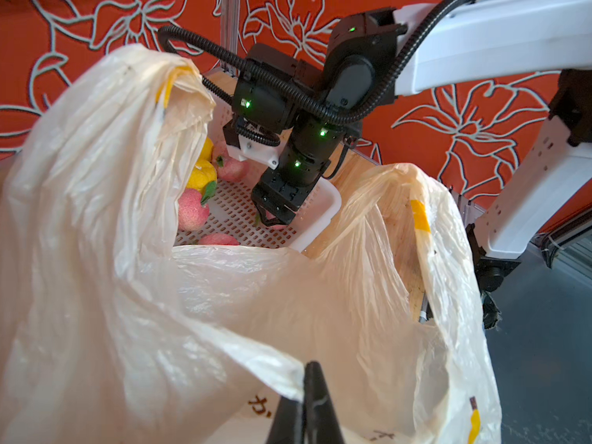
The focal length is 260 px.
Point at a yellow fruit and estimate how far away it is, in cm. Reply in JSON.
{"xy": [203, 176], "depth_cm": 44.5}
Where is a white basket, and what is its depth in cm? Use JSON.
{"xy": [232, 218], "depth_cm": 47.1}
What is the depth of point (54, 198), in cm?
9.2
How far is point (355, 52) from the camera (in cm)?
21.9
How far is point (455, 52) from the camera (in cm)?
21.1
